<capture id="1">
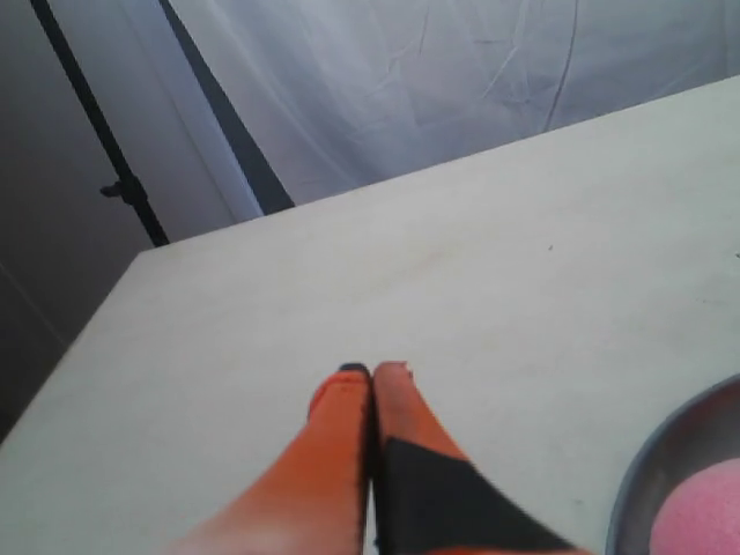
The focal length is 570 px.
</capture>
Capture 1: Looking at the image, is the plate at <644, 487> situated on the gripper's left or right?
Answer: right
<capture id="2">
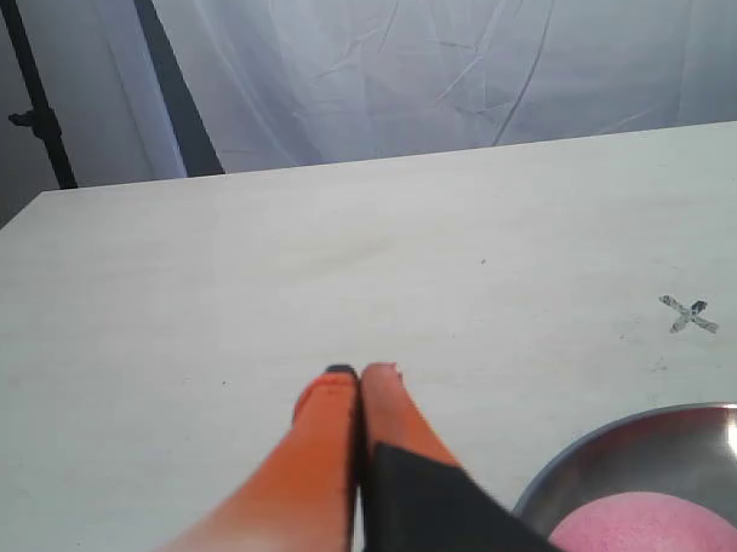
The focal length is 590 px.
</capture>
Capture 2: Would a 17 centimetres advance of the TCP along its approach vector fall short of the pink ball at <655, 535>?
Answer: no
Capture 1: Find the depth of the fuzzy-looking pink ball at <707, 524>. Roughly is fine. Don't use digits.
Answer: twenty-two centimetres
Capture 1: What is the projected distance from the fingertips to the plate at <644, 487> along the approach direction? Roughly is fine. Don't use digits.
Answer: eleven centimetres
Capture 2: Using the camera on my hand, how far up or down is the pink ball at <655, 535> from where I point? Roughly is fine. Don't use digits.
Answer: down eleven centimetres
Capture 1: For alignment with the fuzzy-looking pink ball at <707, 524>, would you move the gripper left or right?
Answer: right
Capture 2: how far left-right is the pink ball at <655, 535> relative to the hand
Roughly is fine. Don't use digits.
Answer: right eleven centimetres
